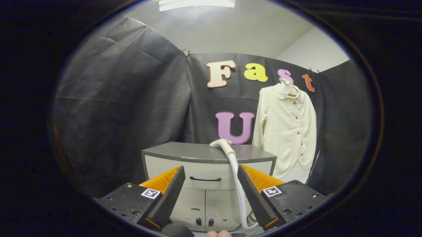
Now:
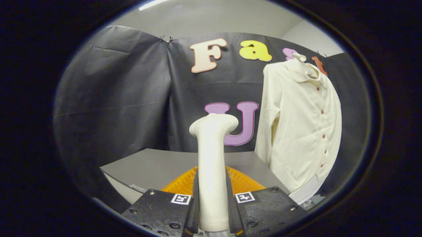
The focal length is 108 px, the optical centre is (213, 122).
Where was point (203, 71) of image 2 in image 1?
[216, 86]
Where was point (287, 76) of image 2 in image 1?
[273, 95]
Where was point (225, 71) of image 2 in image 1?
[232, 88]
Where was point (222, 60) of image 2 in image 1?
[231, 79]
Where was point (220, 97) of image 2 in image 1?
[227, 108]
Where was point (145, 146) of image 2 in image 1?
[170, 139]
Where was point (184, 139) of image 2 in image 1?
[198, 137]
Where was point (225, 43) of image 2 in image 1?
[234, 65]
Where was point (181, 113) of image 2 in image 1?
[197, 117]
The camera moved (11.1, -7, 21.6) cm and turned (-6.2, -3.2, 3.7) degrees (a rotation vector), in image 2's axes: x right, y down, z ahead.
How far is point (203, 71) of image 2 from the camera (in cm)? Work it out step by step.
Match in image 1: (216, 86)
Lens distortion: too large to triangulate
Estimated depth ≈ 62.9 cm
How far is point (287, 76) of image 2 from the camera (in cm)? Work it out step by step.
Match in image 1: (273, 95)
Lens distortion: too large to triangulate
Estimated depth ≈ 26.7 cm
